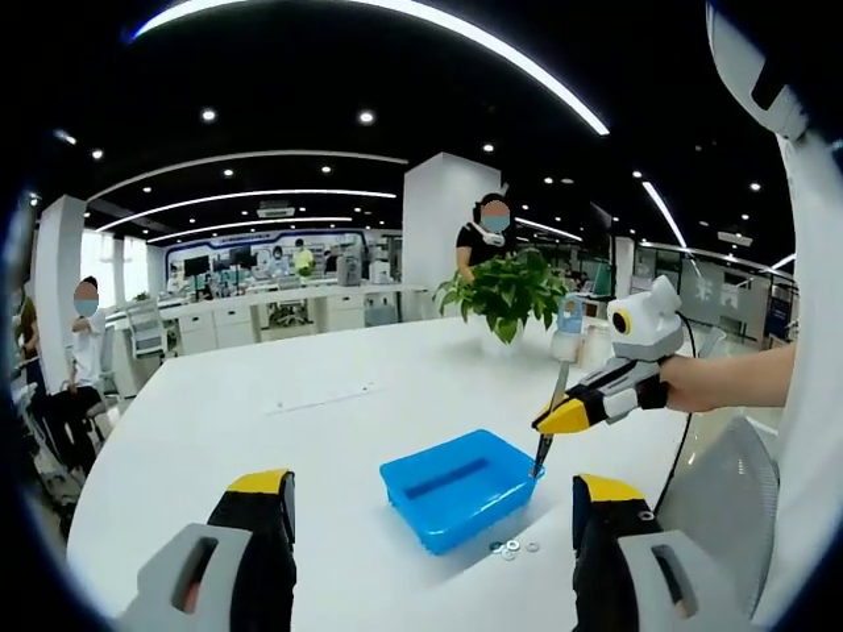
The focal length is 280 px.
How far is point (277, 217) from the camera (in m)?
4.399
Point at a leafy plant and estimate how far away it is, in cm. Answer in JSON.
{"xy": [514, 289], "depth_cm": 70.9}
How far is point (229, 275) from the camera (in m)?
3.958
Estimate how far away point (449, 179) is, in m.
2.755
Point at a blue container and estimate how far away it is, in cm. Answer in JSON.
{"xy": [455, 487], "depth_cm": 32.8}
